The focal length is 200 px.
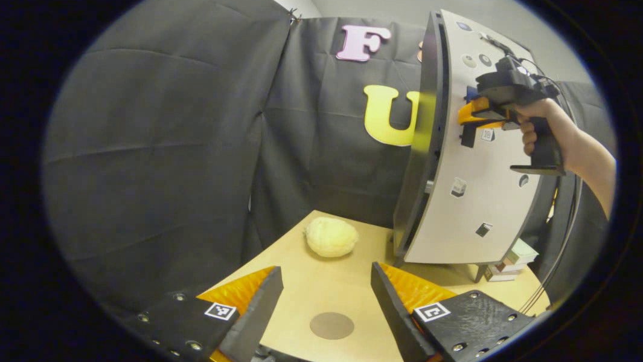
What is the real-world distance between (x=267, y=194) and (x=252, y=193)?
0.117 metres

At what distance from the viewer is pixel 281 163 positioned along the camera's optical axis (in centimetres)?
108.4

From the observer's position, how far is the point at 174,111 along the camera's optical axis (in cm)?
61.3

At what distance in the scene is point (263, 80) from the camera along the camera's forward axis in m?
0.933

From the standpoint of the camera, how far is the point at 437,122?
364 millimetres

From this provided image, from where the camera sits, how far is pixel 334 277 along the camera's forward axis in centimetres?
51.7

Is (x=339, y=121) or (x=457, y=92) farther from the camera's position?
(x=339, y=121)

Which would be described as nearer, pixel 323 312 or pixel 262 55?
pixel 323 312

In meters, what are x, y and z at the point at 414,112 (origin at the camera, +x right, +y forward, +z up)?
(0.457, 0.815, 0.382)

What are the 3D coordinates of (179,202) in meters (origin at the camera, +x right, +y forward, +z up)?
(-0.686, 0.739, -0.122)

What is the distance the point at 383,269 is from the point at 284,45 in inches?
53.12

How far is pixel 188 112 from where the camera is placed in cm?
66.8

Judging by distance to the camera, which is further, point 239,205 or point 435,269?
point 239,205

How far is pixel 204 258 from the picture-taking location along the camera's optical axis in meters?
0.895

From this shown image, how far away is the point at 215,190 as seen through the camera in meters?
0.893

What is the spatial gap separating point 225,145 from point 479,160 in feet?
3.369

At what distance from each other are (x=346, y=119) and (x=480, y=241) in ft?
2.768
